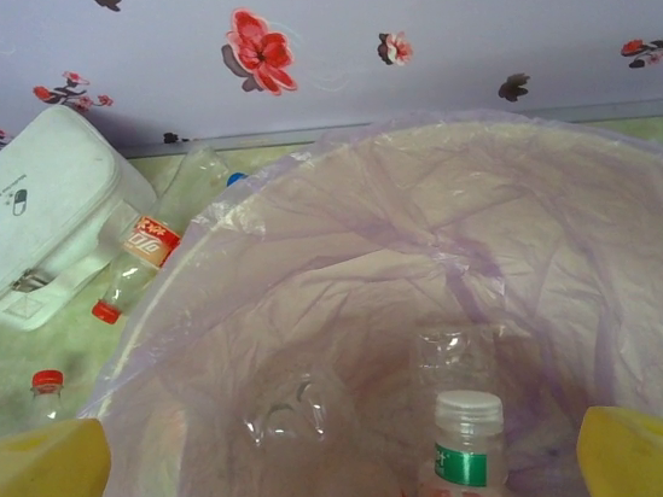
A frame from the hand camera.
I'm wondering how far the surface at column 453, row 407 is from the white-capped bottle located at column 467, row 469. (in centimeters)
Somewhere around 3.5 centimeters.

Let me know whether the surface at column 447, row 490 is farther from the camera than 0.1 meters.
Yes

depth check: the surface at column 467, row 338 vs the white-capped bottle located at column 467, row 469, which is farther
The surface at column 467, row 338 is further away.

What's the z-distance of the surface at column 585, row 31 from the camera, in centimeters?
It's about 46.2 centimeters away.

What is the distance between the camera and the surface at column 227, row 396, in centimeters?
Looks like 24.0 centimeters.

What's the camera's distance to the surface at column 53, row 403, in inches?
Somewhere near 21.0 inches.

